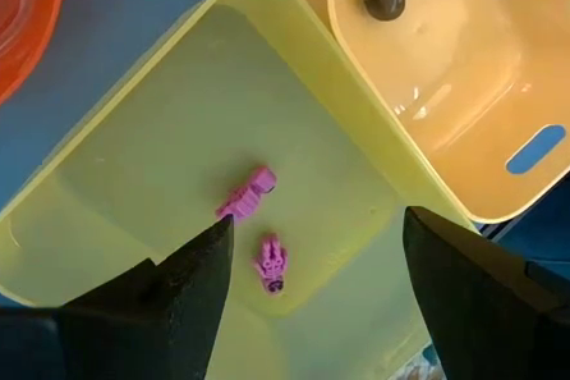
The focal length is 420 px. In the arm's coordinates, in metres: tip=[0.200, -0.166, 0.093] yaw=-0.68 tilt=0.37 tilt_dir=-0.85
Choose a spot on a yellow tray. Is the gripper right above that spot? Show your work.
Yellow tray: at (211, 113)
Going straight down, the gripper lands at: (217, 117)
Error right in the picture: about -0.003 m
Error up in the picture: about 0.002 m
Picture right, in the arm's axes = (cos(yaw), sin(yaw)) = (cos(-0.68), sin(-0.68)) = (0.778, -0.629)
Picture up, in the arm's axes = (-sin(yaw), cos(yaw)) = (0.629, 0.778)
Move = error right * picture right + error up * picture up = -0.003 * (0.778, -0.629) + 0.002 * (0.629, 0.778) = (-0.001, 0.003) m
Goal = tip + move = (0.200, -0.166) + (-0.001, 0.003) = (0.199, -0.163) m
Distance to move = sqrt((-0.001)^2 + 0.003^2) = 0.003 m
Lined up (within 0.02 m)? 0.003 < 0.02, so yes
